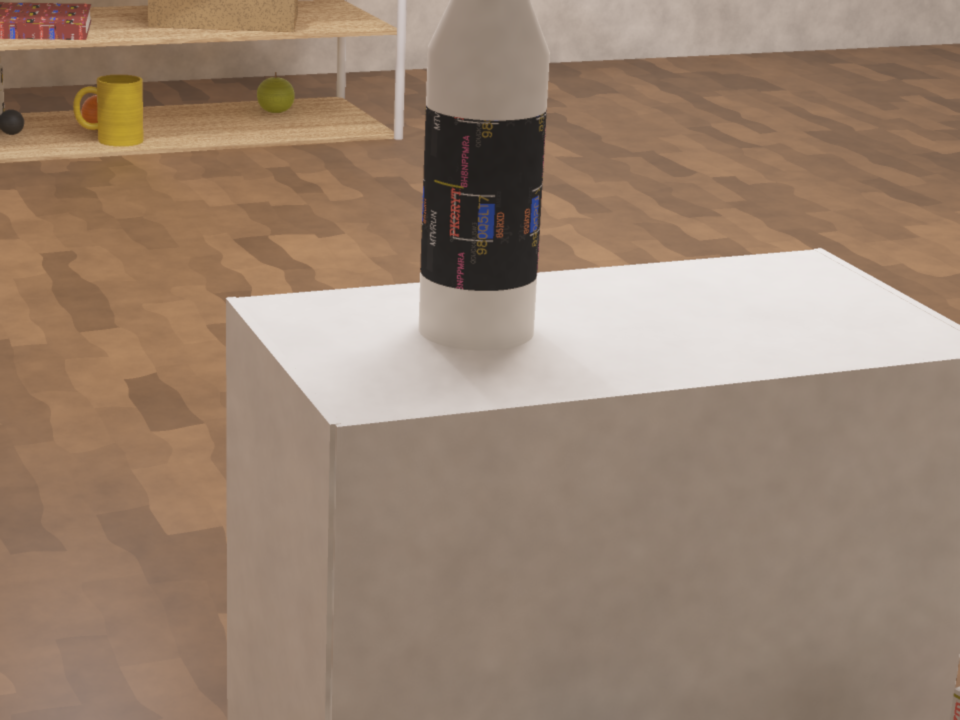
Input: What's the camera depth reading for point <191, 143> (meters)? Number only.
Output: 3.02
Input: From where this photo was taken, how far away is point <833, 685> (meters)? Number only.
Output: 1.31
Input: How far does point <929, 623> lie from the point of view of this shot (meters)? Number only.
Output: 1.32
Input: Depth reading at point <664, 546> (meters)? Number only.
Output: 1.22
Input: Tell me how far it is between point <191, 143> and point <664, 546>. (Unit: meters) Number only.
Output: 1.94
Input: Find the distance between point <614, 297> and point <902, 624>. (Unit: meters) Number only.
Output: 0.30
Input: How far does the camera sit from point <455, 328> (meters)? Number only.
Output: 1.23
